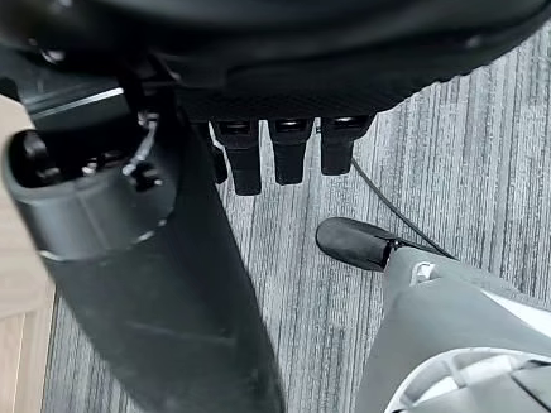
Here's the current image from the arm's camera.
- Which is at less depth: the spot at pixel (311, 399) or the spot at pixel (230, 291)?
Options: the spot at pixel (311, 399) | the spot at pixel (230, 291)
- the spot at pixel (230, 291)
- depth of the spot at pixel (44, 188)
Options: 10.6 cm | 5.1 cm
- 5.1 cm
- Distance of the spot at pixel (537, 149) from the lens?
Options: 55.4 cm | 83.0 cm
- 55.4 cm
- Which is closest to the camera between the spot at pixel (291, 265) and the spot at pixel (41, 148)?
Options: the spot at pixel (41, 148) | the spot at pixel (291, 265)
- the spot at pixel (41, 148)
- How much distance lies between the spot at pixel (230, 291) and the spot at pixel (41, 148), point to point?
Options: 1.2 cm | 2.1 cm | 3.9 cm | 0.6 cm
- 3.9 cm
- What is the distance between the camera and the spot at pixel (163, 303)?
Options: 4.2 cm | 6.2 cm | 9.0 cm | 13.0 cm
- 6.2 cm
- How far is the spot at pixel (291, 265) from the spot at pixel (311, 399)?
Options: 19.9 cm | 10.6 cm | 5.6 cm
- 19.9 cm
